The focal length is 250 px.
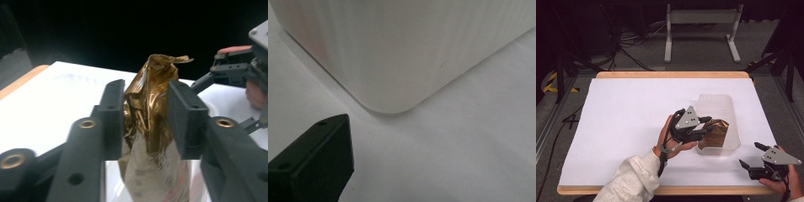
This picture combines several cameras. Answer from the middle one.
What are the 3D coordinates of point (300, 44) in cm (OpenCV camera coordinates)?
(-7.1, -4.0, 18.9)

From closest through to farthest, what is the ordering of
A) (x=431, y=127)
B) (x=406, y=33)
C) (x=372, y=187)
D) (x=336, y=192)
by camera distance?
(x=336, y=192) < (x=406, y=33) < (x=372, y=187) < (x=431, y=127)

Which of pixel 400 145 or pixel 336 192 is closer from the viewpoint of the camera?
pixel 336 192

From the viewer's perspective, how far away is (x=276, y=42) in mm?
187

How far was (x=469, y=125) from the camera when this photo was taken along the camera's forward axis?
0.160 metres

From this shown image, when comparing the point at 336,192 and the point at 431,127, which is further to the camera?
the point at 431,127

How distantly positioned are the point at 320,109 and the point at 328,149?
0.082 metres

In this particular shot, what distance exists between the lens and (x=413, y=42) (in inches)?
4.33

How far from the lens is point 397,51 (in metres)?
0.110

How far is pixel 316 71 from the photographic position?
174 mm

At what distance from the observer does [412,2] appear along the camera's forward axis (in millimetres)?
94

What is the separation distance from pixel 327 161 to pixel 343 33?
0.061 m

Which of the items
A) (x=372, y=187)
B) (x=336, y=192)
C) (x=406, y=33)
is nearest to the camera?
(x=336, y=192)

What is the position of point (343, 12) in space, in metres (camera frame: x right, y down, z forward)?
(-0.023, -0.036, 0.105)

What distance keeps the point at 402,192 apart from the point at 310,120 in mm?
66

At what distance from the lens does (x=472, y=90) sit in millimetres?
181

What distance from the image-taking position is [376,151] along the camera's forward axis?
14.0cm

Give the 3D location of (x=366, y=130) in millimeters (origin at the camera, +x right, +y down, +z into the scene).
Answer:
(-20, 17, 148)

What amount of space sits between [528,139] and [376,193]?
10.4 cm

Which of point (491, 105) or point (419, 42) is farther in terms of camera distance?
point (491, 105)

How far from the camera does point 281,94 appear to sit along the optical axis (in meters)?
0.158

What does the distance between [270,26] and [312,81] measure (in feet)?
0.214

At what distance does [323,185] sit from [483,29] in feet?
0.419
